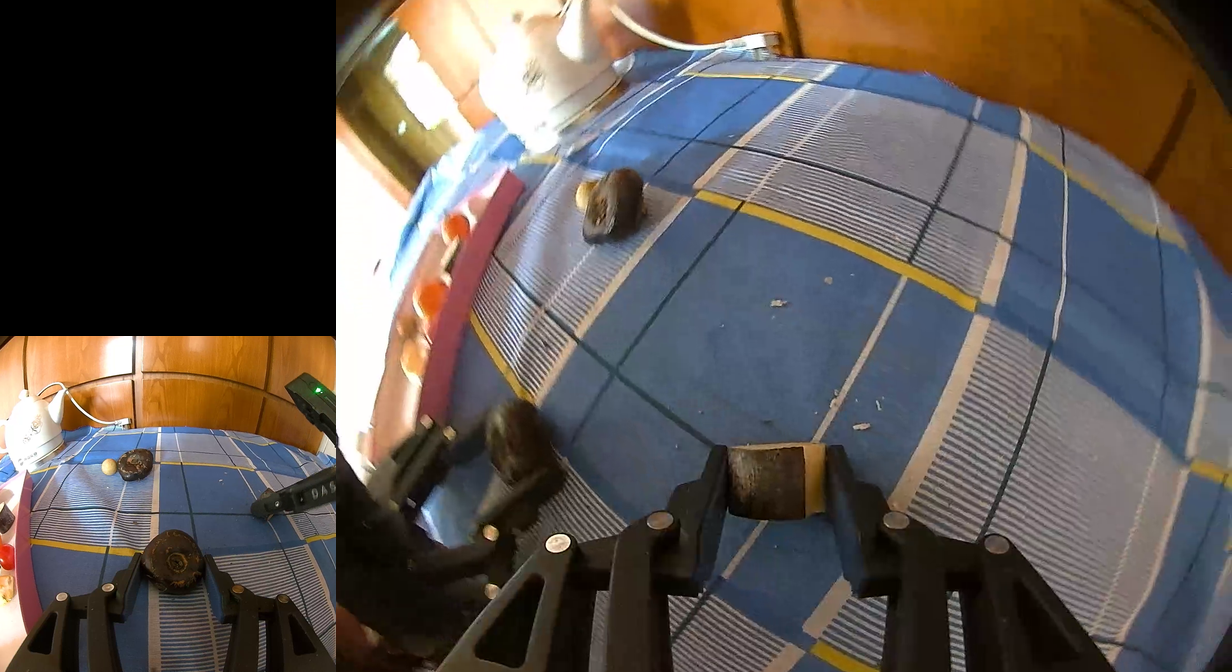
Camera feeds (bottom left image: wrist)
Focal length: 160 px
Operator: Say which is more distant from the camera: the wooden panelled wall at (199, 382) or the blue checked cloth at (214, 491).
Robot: the wooden panelled wall
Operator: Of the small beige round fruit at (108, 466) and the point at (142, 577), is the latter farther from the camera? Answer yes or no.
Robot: no
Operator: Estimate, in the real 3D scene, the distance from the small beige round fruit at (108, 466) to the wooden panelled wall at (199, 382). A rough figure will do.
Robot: roughly 14in
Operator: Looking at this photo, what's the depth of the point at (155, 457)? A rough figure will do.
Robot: roughly 10in
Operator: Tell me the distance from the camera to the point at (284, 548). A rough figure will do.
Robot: roughly 5in
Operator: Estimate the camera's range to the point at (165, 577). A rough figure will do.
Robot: roughly 3in
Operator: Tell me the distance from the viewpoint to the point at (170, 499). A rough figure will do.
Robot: roughly 7in
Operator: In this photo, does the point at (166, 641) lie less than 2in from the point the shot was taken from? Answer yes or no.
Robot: no
